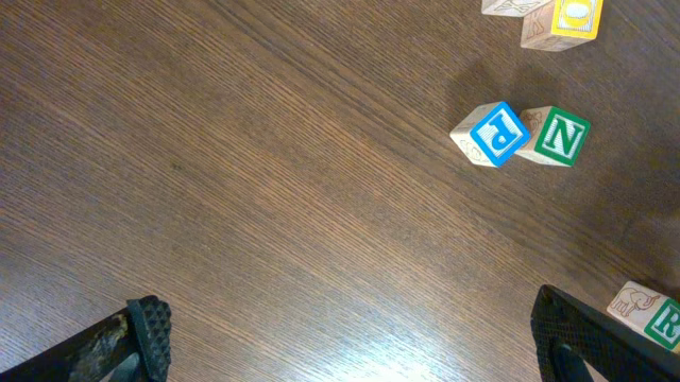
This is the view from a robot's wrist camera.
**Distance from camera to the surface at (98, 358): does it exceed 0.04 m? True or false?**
true

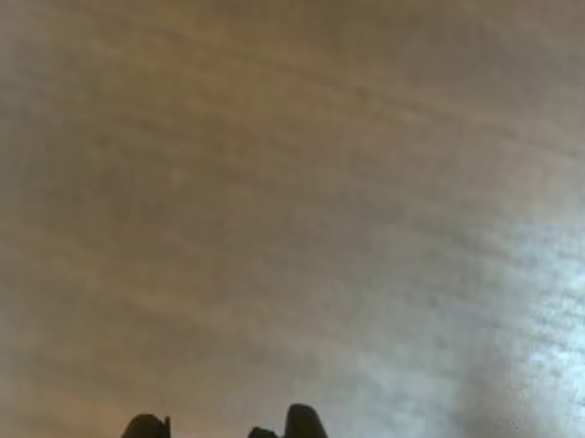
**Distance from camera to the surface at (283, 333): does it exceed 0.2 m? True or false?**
true

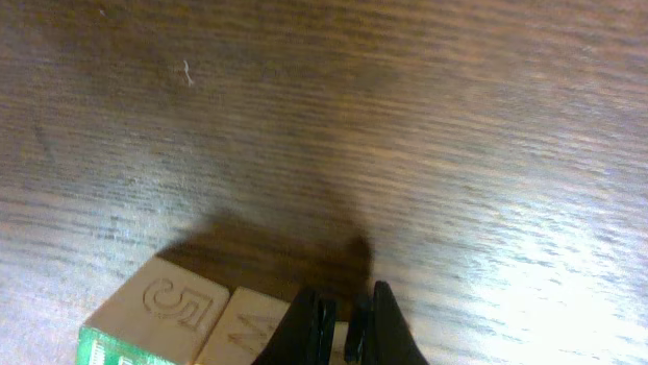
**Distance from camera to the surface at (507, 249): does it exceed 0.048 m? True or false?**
true

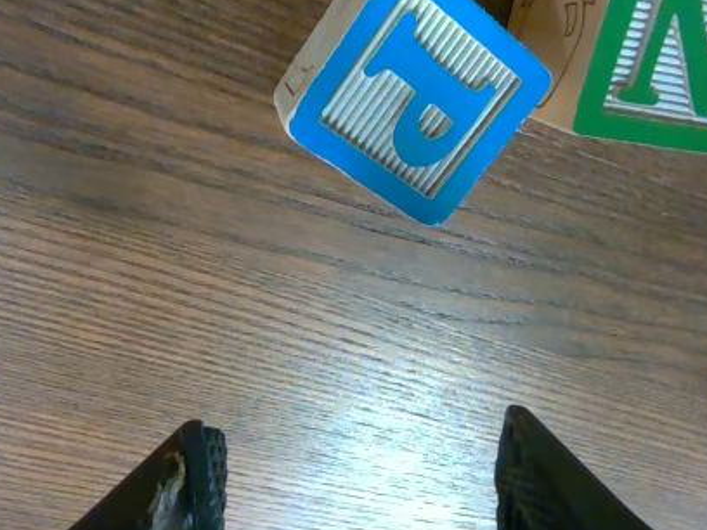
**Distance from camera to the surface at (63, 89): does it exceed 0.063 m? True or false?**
true

